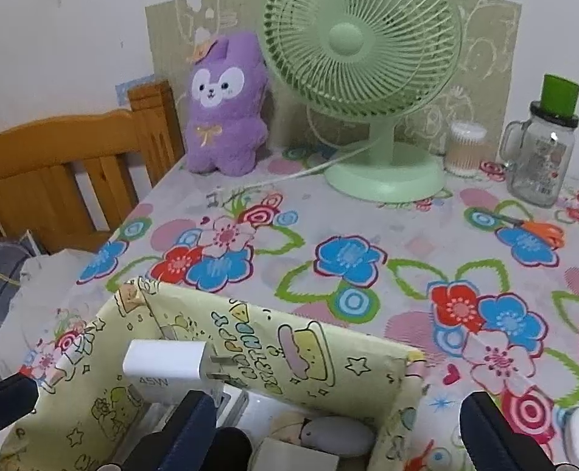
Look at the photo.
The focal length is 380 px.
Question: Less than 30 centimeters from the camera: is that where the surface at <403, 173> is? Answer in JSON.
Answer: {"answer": false}

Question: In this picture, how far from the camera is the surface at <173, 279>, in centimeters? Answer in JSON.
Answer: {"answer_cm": 38.7}

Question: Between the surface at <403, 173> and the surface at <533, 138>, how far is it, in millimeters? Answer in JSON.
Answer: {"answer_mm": 188}

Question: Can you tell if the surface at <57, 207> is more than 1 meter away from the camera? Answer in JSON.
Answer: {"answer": false}

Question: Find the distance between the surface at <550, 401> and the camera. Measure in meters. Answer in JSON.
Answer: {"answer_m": 0.221}

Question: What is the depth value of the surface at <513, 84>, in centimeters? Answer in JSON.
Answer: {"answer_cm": 48.8}

